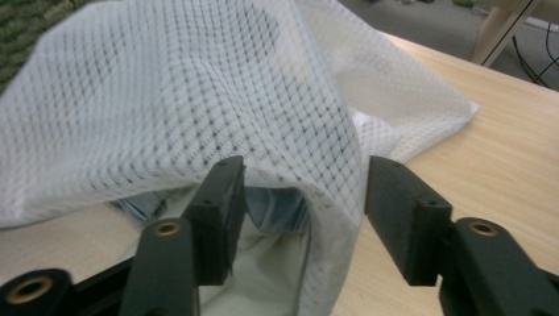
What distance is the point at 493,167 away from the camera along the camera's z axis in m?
0.27

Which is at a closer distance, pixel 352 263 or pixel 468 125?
pixel 352 263

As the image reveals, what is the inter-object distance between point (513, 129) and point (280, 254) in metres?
0.29

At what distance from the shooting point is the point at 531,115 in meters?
0.32

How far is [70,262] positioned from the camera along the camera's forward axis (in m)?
0.19

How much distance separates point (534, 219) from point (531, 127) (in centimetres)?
12.2

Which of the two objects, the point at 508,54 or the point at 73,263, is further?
the point at 508,54

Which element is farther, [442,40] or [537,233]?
[442,40]

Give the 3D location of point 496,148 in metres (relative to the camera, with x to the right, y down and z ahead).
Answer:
(0.218, -0.010, 0.285)

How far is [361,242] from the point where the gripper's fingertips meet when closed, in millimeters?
130

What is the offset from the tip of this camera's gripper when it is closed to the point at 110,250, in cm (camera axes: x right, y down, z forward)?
(-12.7, 5.9, 8.7)

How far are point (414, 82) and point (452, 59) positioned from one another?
0.476 feet

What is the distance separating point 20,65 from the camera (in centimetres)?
23.7

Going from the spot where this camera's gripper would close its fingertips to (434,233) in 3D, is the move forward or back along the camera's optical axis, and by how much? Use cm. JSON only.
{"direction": "back", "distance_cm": 4.3}

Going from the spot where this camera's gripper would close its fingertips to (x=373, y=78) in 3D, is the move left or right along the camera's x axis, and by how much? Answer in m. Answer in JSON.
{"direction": "right", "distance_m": 0.083}

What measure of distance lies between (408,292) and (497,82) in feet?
0.99

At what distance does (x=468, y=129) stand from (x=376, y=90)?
4.39 inches

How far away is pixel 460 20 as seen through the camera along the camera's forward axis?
5.943ft

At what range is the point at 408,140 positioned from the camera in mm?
267

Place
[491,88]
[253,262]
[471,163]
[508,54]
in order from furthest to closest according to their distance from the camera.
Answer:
1. [508,54]
2. [491,88]
3. [471,163]
4. [253,262]

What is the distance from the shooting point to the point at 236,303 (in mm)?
180

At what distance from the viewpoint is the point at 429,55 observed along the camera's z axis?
37.3 cm

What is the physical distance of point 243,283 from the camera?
18.5cm

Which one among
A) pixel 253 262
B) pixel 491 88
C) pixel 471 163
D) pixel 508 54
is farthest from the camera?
pixel 508 54

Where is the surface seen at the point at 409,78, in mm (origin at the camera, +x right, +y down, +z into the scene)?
(126, -77, 277)

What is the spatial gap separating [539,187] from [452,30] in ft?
6.09

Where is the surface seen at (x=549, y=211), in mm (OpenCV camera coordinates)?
(234, 47, 247)
